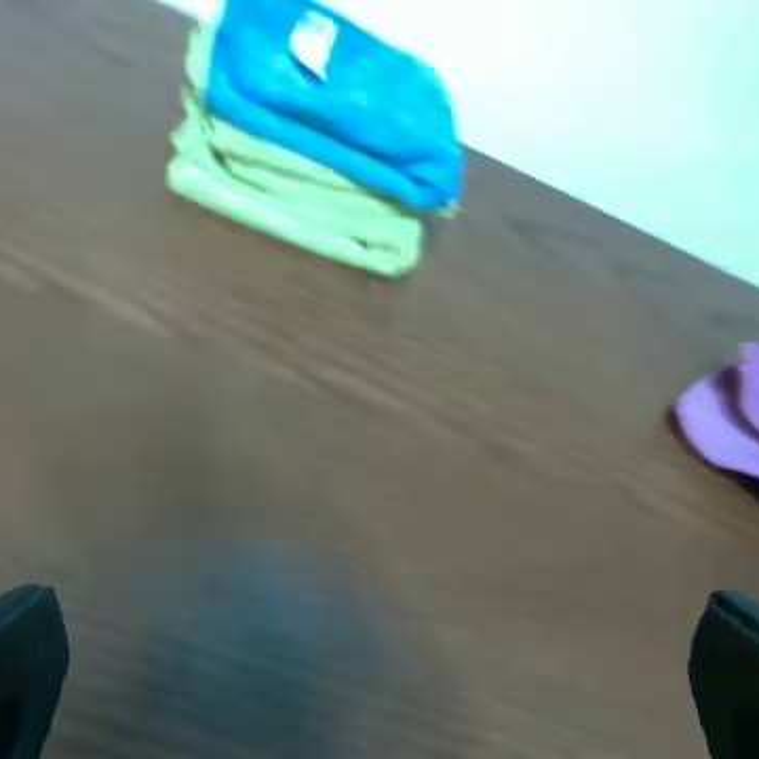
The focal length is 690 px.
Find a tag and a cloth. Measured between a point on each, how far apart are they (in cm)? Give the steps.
Tag: pixel (313, 41), depth: about 36.0 cm
Cloth: pixel (359, 117), depth: about 36.6 cm
Difference across the image: about 4.5 cm
Depth difference = 36.6 - 36.0 = 0.6 cm
Total distance = sqrt(difference across the image^2 + depth difference^2) = sqrt(4.5^2 + 0.6^2) = 4.5 cm
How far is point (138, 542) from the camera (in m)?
0.241
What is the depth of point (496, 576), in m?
0.298
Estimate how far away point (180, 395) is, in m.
0.291
